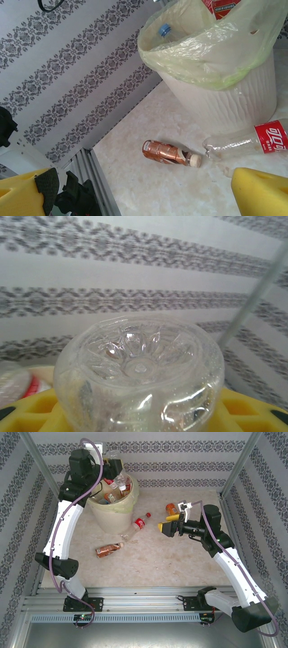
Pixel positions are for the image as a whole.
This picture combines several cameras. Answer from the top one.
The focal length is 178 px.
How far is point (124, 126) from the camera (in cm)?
76.3
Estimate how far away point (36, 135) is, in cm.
72.8
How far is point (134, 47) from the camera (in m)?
0.797
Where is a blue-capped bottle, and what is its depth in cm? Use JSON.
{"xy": [164, 30], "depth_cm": 46.3}
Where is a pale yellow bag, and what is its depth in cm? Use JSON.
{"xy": [211, 49], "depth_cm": 26.4}
